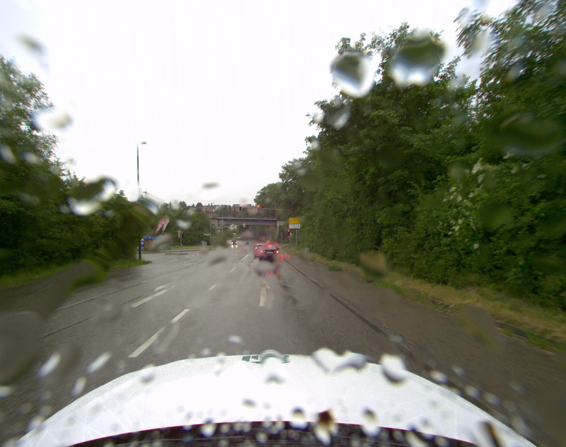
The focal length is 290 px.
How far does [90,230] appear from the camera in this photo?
1706 cm

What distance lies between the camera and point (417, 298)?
7983 mm

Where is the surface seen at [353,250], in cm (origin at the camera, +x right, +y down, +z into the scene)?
(381, 151, 1626)

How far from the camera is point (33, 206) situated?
12.3 metres

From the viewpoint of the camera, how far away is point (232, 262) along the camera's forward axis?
2278cm

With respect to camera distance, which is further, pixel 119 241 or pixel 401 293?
pixel 119 241

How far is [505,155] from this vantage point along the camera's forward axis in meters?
7.73

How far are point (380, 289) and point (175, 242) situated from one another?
241ft

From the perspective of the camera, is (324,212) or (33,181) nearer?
(33,181)

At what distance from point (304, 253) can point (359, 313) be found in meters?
25.0

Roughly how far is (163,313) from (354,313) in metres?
4.20

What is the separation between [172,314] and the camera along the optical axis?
611 centimetres

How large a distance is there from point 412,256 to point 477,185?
10.9 feet

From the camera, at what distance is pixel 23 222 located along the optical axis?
12.1 metres

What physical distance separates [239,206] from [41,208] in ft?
90.6

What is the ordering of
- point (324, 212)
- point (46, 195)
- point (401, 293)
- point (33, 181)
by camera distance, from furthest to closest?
1. point (324, 212)
2. point (46, 195)
3. point (33, 181)
4. point (401, 293)

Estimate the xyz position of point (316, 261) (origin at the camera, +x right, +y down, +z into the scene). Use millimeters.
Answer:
(2526, 3017, 23094)

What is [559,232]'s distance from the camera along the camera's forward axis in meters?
5.58

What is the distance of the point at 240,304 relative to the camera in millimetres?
7148

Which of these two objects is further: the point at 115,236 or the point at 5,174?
the point at 115,236

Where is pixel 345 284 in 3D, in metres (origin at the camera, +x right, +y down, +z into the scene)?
(2.18, 2.18, 10.47)

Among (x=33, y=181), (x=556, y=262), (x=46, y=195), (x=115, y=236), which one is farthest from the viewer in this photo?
(x=115, y=236)

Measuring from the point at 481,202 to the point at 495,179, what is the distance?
0.57 meters
